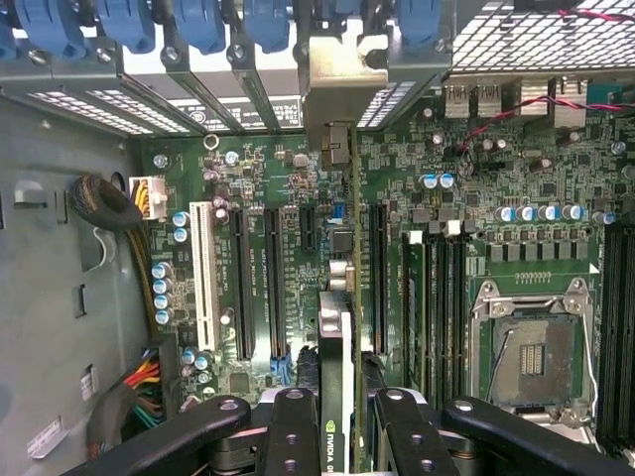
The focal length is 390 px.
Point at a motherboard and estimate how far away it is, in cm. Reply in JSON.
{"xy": [481, 247], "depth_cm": 23.4}
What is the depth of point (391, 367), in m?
0.240
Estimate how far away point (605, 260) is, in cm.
23.6
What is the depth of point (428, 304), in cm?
23.5
